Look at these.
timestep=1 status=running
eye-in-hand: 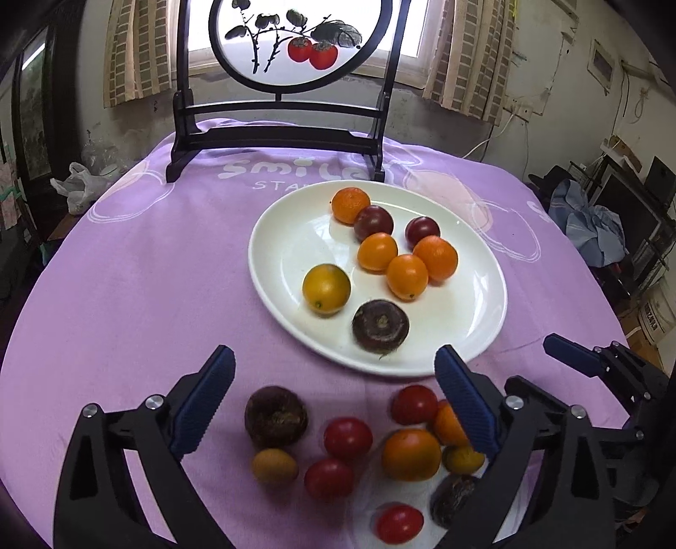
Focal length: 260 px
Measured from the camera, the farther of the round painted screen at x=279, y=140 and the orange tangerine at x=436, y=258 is the round painted screen.
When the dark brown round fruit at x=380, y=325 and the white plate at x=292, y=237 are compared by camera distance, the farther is the white plate.
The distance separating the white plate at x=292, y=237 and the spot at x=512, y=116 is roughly 123.5 centimeters.
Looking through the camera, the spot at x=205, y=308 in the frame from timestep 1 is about 20.2 centimeters away.
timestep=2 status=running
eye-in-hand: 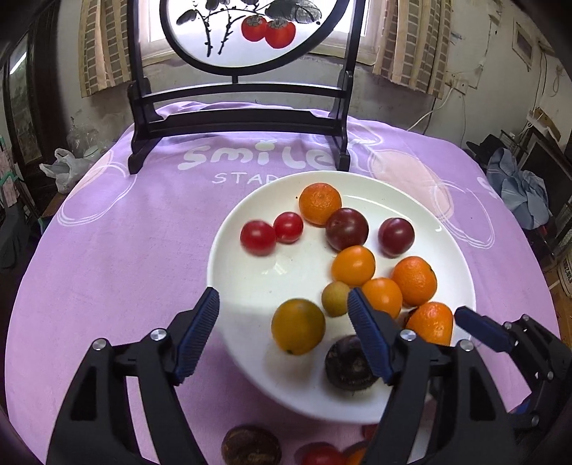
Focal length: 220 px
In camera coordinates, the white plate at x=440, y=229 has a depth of 21.0 centimeters.
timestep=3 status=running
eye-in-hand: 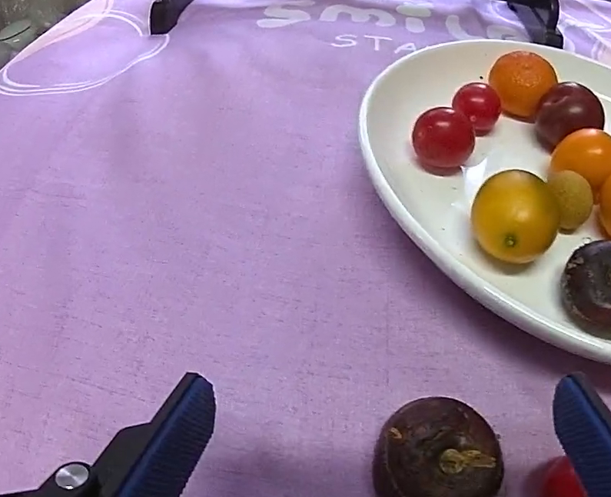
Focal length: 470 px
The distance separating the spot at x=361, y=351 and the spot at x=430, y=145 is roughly 10.8 centimeters.
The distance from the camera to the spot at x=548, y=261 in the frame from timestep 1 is 31.9 centimeters.
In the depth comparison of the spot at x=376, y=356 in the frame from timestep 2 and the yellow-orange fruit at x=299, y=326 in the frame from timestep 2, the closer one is the spot at x=376, y=356 in the frame from timestep 2.
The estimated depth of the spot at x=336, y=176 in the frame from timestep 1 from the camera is 37.7 centimeters.
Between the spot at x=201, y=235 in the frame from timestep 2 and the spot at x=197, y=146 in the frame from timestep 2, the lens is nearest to the spot at x=201, y=235 in the frame from timestep 2.
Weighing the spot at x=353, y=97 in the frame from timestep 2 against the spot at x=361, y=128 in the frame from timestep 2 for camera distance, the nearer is the spot at x=361, y=128 in the frame from timestep 2.
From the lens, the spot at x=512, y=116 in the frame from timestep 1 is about 80.6 centimeters away.
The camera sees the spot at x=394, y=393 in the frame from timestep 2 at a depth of 4.6 centimeters.
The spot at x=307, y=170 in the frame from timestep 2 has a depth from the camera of 29.8 centimeters.
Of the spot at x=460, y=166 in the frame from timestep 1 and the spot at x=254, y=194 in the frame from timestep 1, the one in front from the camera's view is the spot at x=254, y=194 in the frame from timestep 1.
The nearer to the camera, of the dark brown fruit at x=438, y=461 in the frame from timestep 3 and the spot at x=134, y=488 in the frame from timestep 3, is the spot at x=134, y=488 in the frame from timestep 3.
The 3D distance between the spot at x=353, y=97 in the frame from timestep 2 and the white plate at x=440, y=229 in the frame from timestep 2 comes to 86.7 centimeters.
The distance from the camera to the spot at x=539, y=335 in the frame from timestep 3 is 14.0 centimeters.
